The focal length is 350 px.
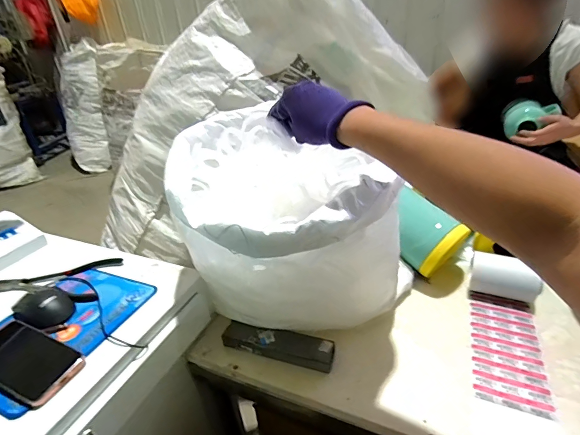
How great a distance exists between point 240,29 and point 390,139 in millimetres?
657

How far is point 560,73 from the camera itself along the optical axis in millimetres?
1228

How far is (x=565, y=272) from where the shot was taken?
0.891 feet

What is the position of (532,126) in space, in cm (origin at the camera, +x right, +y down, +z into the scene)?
(77.3, -28.9, 110.6)

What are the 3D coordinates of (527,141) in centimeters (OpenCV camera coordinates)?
(76.6, -24.4, 112.0)

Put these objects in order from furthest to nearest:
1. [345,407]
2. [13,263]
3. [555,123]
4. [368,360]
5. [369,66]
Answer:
[555,123] > [369,66] > [13,263] > [368,360] > [345,407]

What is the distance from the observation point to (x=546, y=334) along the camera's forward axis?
595mm

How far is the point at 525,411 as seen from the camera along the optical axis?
497 mm

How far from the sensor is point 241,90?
816 millimetres

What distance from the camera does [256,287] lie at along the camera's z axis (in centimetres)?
50.9

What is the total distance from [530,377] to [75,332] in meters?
0.715

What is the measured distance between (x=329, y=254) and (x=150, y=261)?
16.11 inches

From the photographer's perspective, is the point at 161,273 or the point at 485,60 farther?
the point at 485,60

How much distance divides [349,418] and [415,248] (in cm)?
35.1

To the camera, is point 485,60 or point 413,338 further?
point 485,60

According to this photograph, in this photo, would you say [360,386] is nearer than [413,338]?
Yes

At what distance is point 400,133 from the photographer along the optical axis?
0.352 meters

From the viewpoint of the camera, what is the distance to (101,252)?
0.722 meters

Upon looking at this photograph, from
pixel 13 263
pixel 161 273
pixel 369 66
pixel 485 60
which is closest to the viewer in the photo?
pixel 161 273

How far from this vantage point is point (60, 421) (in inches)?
16.83

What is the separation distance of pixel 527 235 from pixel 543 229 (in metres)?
0.014

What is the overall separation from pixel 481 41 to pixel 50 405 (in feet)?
5.236

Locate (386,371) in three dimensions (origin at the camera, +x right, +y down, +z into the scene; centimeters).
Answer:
(15.9, 25.3, 57.1)
